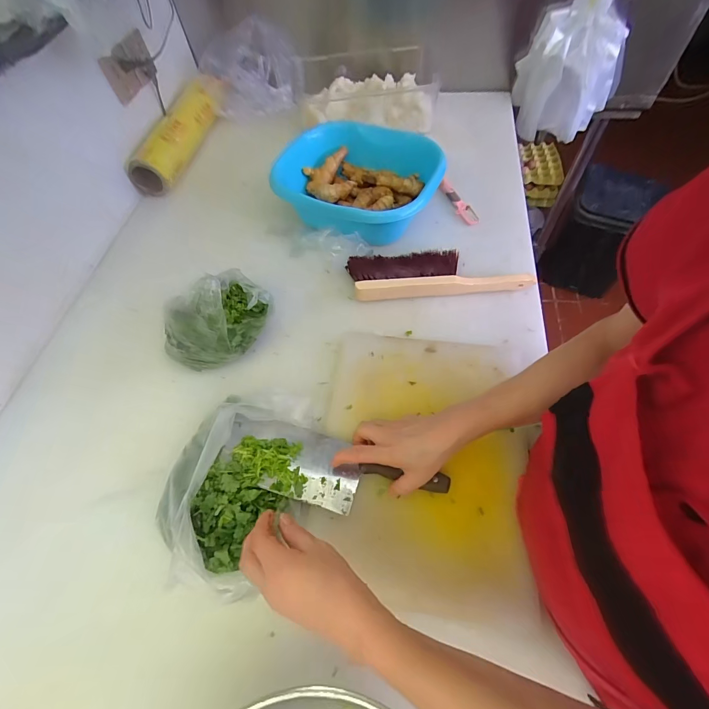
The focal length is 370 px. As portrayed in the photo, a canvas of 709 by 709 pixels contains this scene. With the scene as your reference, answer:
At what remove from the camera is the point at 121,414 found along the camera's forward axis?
0.592m

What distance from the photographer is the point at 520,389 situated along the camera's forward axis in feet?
1.365

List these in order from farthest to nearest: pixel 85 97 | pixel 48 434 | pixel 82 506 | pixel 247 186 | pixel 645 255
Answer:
1. pixel 247 186
2. pixel 85 97
3. pixel 48 434
4. pixel 82 506
5. pixel 645 255

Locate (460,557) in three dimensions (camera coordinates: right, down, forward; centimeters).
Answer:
(13.1, 25.1, 45.1)

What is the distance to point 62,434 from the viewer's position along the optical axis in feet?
1.875

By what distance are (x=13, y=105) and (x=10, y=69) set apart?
0.046 meters

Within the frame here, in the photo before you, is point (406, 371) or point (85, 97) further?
point (85, 97)

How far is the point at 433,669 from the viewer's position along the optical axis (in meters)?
0.277

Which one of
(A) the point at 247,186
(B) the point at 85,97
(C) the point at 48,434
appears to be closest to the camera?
(C) the point at 48,434

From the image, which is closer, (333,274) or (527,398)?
(527,398)

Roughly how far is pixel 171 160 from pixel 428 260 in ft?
2.042

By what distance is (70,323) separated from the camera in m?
0.665

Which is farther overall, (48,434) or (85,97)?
(85,97)

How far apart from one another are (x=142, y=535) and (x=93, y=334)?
0.378m

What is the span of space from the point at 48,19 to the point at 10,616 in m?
0.812

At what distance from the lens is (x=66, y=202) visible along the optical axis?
67.2 centimetres

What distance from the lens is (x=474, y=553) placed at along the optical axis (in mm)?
453

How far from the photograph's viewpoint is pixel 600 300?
154.0cm

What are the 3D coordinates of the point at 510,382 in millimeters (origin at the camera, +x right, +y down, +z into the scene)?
(185, 33, 433)

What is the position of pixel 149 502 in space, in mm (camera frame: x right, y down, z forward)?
(-291, 210, 519)

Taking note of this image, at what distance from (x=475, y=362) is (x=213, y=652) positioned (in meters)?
0.508

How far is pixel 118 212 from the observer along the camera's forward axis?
30.36 inches

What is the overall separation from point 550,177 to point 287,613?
178.7 centimetres
